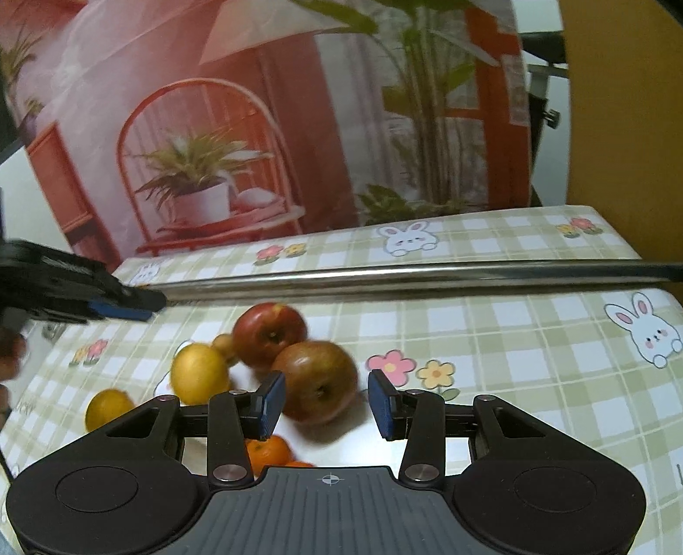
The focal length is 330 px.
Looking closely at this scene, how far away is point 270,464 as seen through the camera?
7.47 inches

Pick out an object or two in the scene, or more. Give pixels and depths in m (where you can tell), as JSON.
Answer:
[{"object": "small brown fruit", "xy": [223, 345]}, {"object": "brownish apple", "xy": [318, 380], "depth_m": 0.214}, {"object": "printed backdrop", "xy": [209, 148], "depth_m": 0.603}, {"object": "red apple", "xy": [268, 334], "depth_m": 0.264}]

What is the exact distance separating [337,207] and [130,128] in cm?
50.7

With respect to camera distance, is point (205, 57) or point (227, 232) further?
point (227, 232)

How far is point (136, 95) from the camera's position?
0.52 m

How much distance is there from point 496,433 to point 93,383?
0.44 meters

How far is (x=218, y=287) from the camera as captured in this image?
1.259 ft

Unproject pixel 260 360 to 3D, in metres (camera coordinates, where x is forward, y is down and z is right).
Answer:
(0.260, 0.069, -0.067)

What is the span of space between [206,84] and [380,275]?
0.52 m

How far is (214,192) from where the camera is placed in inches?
26.15

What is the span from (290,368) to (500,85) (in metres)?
0.62

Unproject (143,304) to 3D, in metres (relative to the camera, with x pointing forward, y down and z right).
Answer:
(0.205, 0.018, -0.143)

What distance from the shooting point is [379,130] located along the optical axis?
1.904 ft

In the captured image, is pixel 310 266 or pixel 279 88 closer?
pixel 310 266

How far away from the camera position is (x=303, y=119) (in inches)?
22.56

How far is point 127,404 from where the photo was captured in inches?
9.25

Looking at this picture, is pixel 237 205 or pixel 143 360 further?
pixel 237 205

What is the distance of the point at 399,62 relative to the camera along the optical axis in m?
0.50
